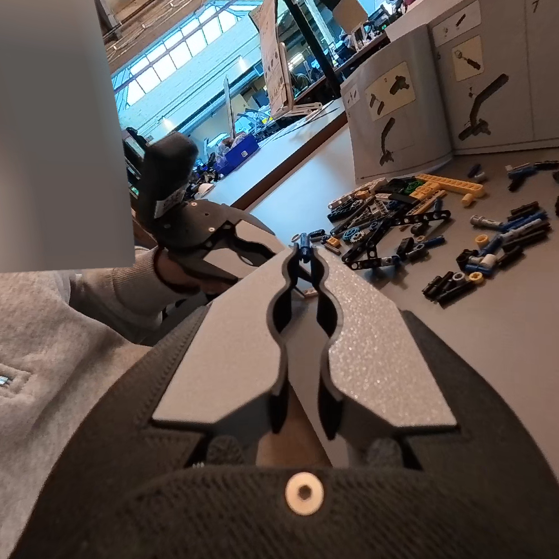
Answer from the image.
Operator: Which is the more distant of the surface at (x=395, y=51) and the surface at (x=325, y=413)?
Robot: The surface at (x=395, y=51)
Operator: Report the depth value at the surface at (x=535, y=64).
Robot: About 21.6 cm
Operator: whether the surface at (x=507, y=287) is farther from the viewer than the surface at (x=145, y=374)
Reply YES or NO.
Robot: YES
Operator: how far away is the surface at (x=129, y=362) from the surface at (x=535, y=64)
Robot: About 43.0 cm
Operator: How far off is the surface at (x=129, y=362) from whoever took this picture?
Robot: About 33.0 cm
